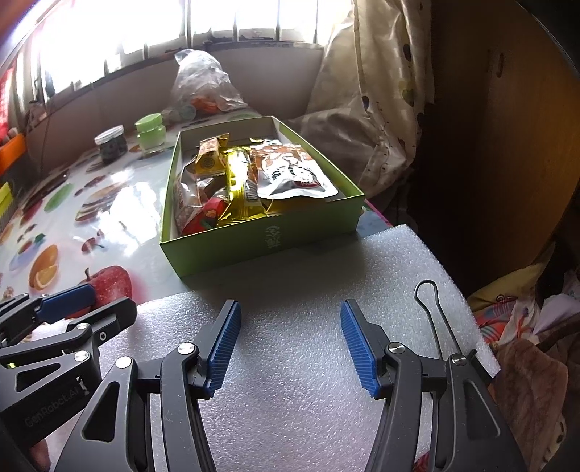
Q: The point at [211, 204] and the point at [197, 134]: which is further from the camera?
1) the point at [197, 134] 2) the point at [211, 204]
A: 1
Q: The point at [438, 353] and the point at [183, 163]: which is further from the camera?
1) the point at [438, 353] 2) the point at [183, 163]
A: 2
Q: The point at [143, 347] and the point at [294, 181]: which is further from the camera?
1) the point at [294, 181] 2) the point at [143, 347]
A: 1
